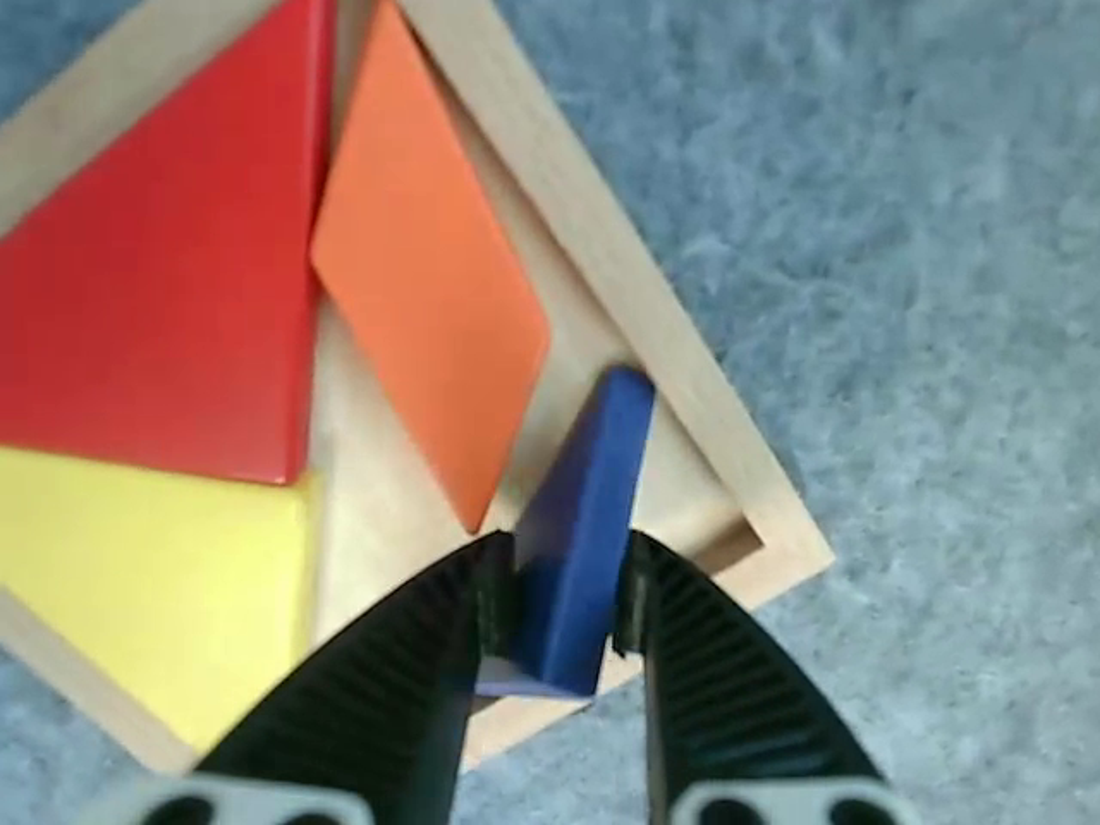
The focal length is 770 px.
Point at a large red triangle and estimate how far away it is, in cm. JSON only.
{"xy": [171, 293], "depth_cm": 10.5}
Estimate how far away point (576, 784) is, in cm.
15.4
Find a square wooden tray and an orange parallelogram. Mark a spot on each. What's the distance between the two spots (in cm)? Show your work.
Square wooden tray: pixel (645, 337), depth ~ 11.4 cm
Orange parallelogram: pixel (421, 293), depth ~ 10.7 cm
Difference in the image plane ~ 3.2 cm
Depth difference = 11.4 - 10.7 = 0.7 cm
Total distance = sqrt(difference in the image plane**2 + depth difference**2) = sqrt(3.2**2 + 0.7**2) = 3.3 cm
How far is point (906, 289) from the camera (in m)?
0.120
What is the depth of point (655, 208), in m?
0.114
